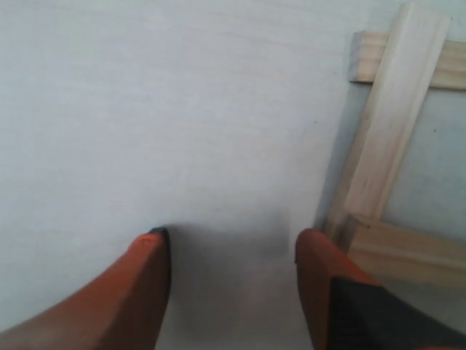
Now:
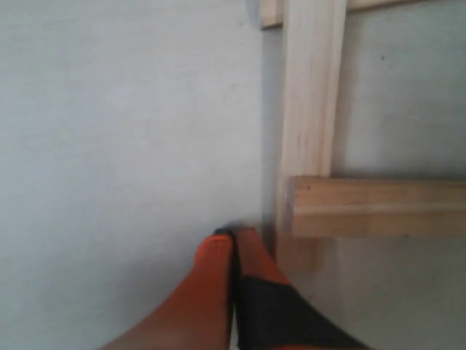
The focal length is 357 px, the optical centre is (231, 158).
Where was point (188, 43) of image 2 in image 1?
[288, 77]
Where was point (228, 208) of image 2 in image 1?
[282, 227]
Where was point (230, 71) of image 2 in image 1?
[315, 110]
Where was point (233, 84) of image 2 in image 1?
[314, 122]
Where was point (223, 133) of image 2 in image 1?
[295, 161]
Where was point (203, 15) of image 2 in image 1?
[306, 58]
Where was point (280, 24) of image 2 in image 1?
[371, 82]
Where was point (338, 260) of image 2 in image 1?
hidden
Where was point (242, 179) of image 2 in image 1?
[300, 204]
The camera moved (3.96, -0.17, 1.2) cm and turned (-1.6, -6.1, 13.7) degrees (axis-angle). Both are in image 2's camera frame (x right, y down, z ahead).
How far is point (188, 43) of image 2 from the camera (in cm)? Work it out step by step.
In image 1: (288, 77)
Lens distortion: small
With the camera's turn undone = (288, 77) rotated by (1.6, 6.1, -13.7) degrees = (305, 49)
Parallax in x = 305 - 188 = 117 px
Pixels from centre = 305 - 231 = 74 px
Depth = (focal length * move right - pixels from centre * move ahead) / parallax = (357 * 3.96 - 74 * 1.2) / 117 = (1413.72 - 88.8) / 117 = 1324.92 / 117 = 11.3 cm
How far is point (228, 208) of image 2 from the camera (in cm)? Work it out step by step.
In image 1: (282, 227)
Lens distortion: small
With the camera's turn undone = (282, 227) rotated by (1.6, 6.1, -13.7) degrees = (335, 199)
Parallax in x = 335 - 228 = 107 px
Pixels from centre = 335 - 231 = 104 px
Depth = (focal length * move right - pixels from centre * move ahead) / parallax = (357 * 3.96 - 104 * 1.2) / 107 = (1413.72 - 124.8) / 107 = 1288.92 / 107 = 12.0 cm
